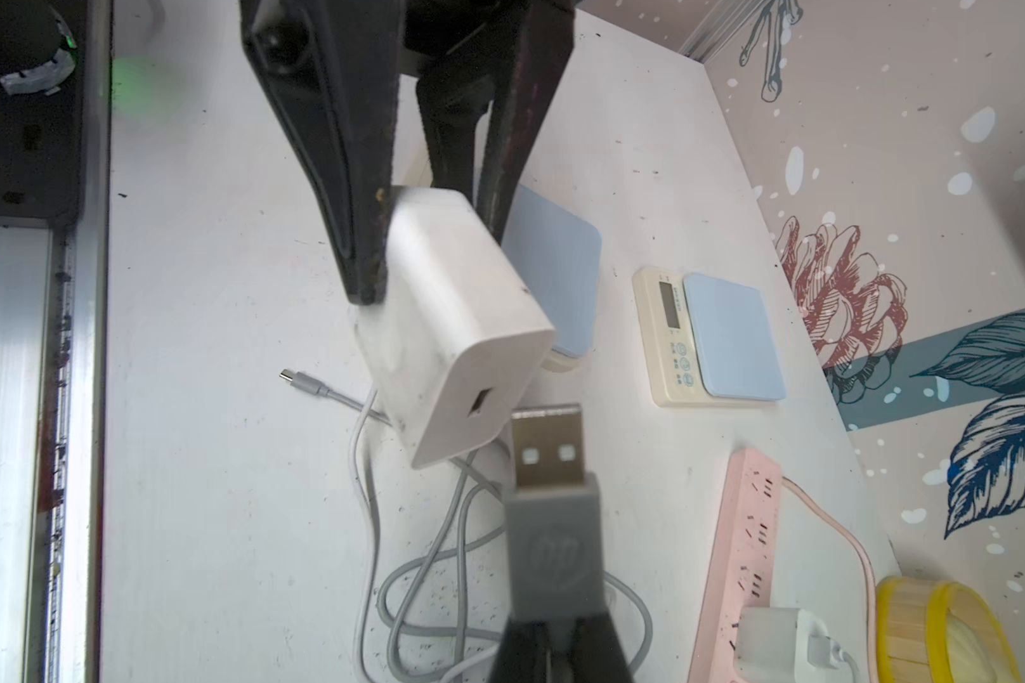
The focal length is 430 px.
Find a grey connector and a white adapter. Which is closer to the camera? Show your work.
Grey connector: pixel (554, 512), depth ≈ 6.9 cm
White adapter: pixel (457, 337), depth ≈ 9.7 cm
Compare the depths: 6.9 < 9.7
Answer: grey connector
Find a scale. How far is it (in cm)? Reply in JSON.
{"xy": [706, 327], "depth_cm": 43.6}
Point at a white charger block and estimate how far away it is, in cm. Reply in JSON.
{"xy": [774, 665], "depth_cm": 29.2}
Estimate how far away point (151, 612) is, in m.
0.20
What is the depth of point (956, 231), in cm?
51.7
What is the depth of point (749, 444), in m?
0.46
